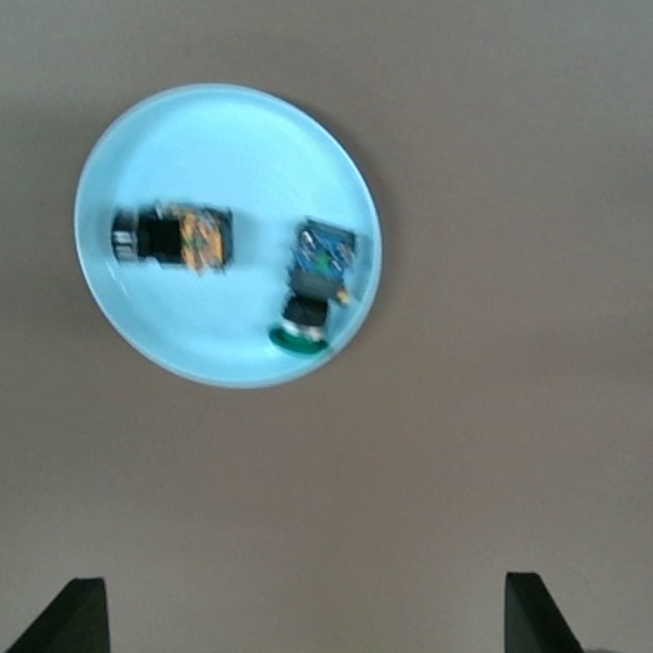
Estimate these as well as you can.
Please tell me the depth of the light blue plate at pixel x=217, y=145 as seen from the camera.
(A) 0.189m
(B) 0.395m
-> (B) 0.395m
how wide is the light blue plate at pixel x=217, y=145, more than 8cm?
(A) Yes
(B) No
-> (A) Yes
